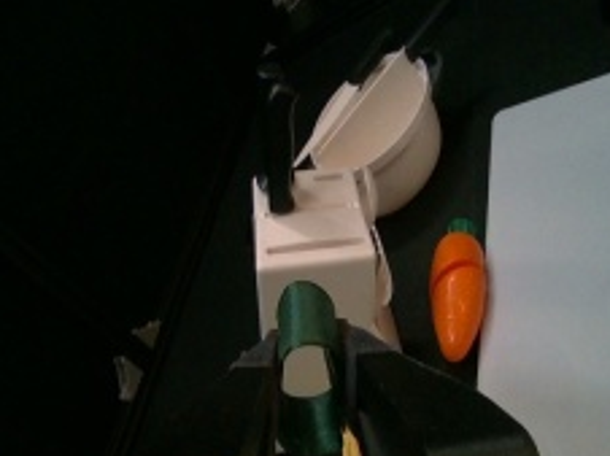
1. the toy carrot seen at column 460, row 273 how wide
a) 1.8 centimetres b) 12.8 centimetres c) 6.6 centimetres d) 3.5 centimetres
d
